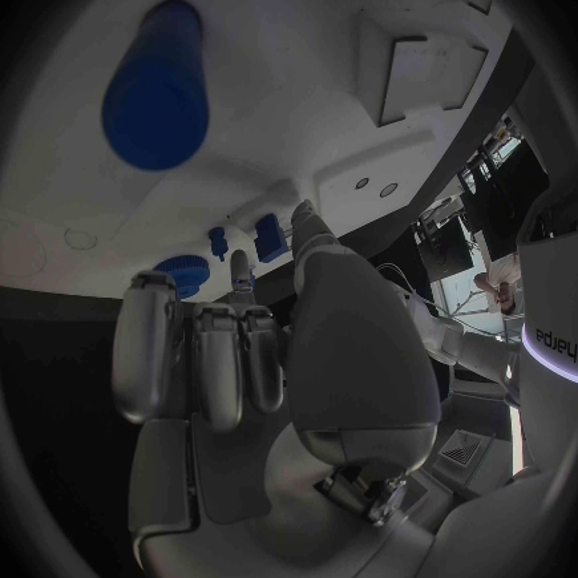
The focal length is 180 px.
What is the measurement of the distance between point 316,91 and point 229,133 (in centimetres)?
4.4

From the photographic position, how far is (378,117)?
63mm

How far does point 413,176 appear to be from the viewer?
0.511 feet

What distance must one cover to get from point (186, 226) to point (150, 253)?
0.128 ft

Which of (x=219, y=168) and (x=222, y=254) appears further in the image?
(x=222, y=254)

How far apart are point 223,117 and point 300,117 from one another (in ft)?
0.127

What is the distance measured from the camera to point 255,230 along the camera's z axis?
5.73 inches

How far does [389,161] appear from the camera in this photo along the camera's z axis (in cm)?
11.9

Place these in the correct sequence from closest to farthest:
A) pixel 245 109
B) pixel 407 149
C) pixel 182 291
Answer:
1. pixel 245 109
2. pixel 407 149
3. pixel 182 291

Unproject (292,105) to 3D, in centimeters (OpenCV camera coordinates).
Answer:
(0.2, -6.9, 6.6)

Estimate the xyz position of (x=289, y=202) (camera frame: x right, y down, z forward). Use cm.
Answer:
(0.0, -5.4, 13.2)

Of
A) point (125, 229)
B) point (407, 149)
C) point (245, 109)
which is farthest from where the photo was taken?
point (407, 149)

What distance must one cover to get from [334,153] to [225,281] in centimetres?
19.9

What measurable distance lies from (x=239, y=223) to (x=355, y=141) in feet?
0.315

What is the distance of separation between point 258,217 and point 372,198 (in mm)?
128

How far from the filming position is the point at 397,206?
0.233m

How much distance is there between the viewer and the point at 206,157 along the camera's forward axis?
73 millimetres

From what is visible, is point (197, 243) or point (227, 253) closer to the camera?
point (197, 243)

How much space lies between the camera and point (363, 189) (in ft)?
0.489

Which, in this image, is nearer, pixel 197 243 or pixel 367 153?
pixel 367 153

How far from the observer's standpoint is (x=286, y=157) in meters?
0.097

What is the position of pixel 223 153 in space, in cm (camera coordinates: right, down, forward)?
(-3.3, -5.5, 7.6)

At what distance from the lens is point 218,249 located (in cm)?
13.2
